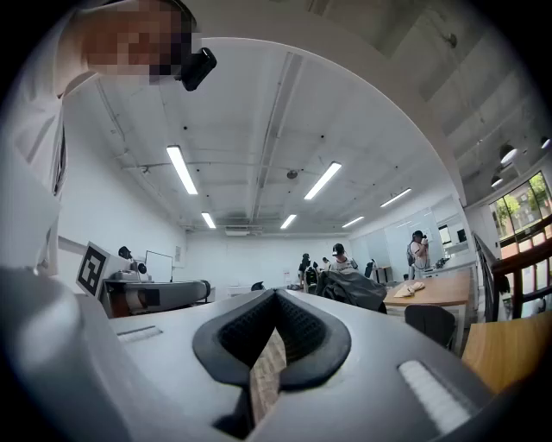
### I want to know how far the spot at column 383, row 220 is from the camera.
Estimated at 4.904 metres.

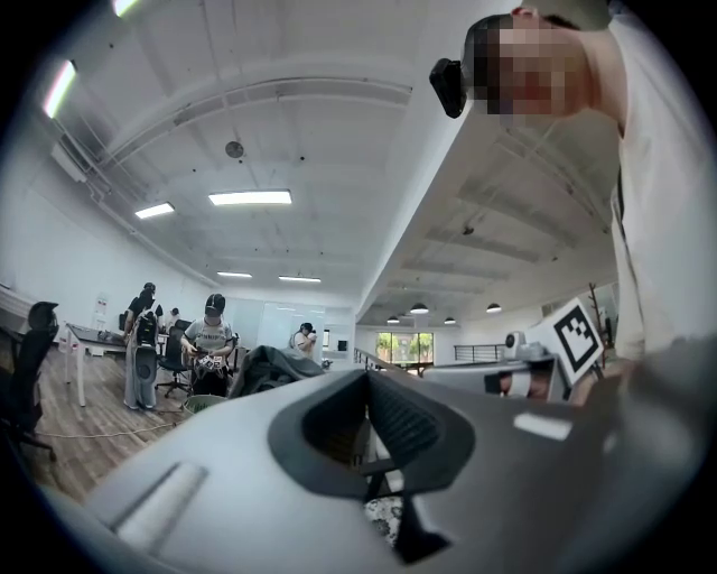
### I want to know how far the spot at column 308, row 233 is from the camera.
Estimated at 4.181 metres.

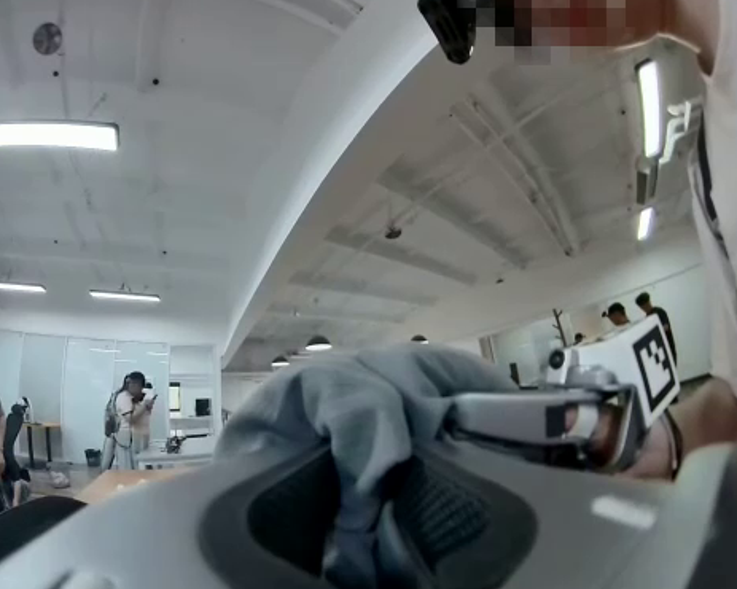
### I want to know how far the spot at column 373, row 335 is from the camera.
Estimated at 8.233 metres.

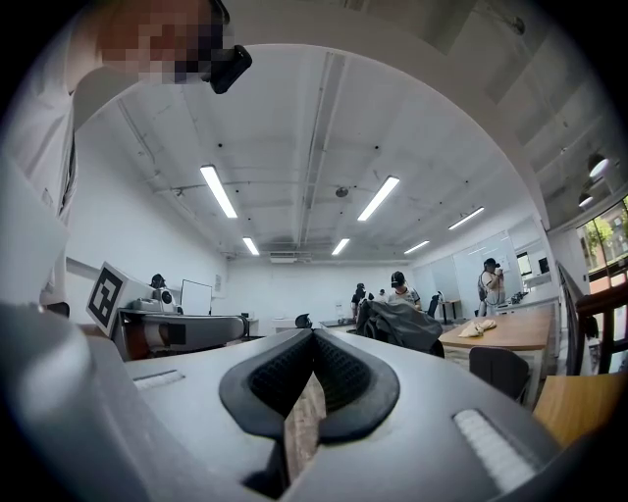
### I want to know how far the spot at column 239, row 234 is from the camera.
Estimated at 4.634 metres.

